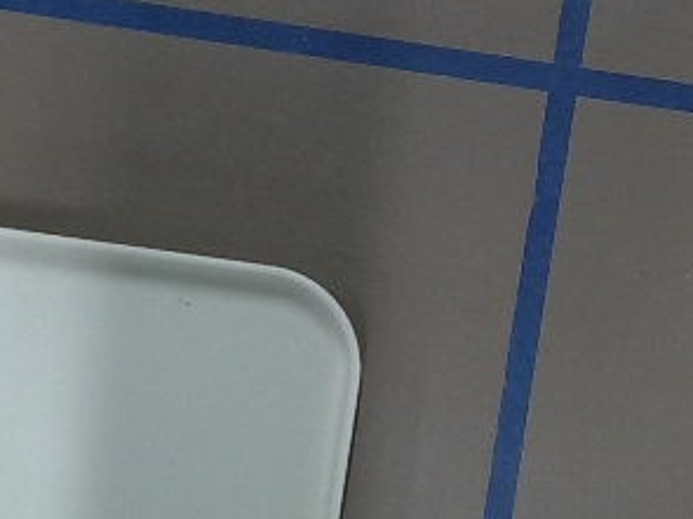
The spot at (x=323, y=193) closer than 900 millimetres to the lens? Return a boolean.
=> true
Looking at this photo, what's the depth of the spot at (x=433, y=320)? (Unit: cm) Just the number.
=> 38.6
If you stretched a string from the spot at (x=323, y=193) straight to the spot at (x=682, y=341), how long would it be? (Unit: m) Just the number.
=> 0.139
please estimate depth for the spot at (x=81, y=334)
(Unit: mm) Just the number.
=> 398
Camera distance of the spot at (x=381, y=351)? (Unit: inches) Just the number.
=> 15.3
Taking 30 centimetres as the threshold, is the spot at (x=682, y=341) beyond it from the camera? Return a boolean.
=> true
